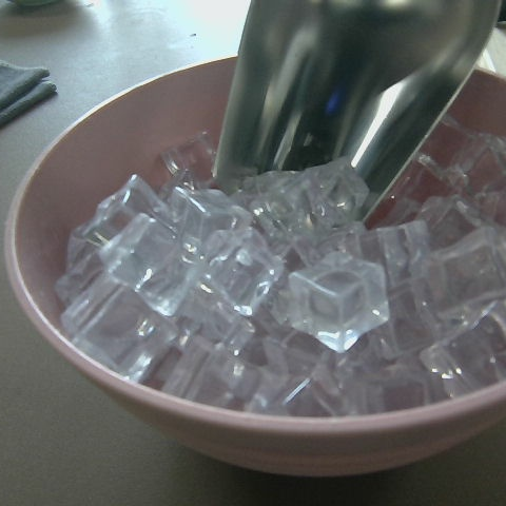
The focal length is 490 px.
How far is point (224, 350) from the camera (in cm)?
15.1
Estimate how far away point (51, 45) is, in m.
0.525
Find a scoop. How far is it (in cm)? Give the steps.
Pixel: (346, 85)
Edge pixels: (233, 75), (451, 103)
Apparent size = √((451 - 233)² + (103 - 75)²) = 220 px
True size ≈ 9.0 cm
Depth = focal length · true size / apparent size = 490 · 9.0 / 220 = 20.0 cm
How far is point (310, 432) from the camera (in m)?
0.102
